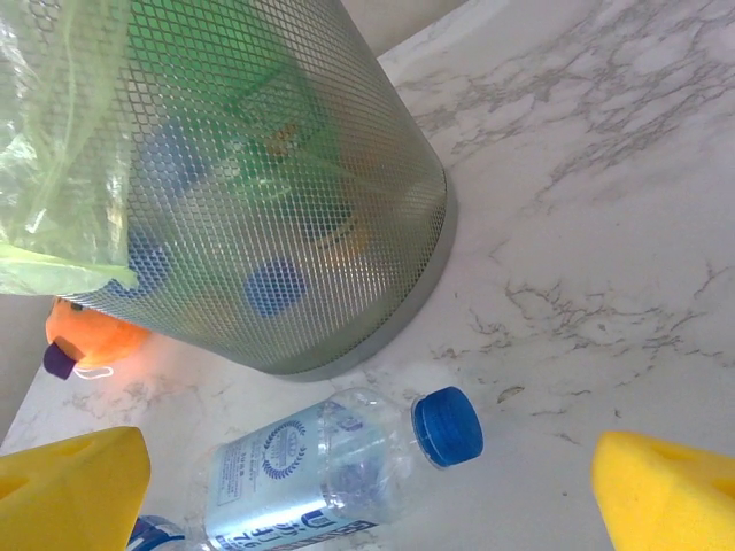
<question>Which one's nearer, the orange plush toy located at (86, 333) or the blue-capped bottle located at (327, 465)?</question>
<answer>The blue-capped bottle.</answer>
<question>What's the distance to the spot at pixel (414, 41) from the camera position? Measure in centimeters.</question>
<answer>46.0 cm.</answer>
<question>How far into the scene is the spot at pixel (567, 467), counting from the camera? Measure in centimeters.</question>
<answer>19.4 cm.</answer>
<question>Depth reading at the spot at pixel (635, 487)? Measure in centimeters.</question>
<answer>8.0 cm.</answer>
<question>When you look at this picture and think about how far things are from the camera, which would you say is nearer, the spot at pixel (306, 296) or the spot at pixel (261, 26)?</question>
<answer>The spot at pixel (261, 26).</answer>
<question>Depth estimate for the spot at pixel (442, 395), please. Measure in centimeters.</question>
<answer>20.1 cm.</answer>
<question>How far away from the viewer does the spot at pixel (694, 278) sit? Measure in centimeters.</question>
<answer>20.0 cm.</answer>
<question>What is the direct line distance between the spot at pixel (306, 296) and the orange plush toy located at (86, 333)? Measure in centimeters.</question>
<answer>29.9 cm.</answer>
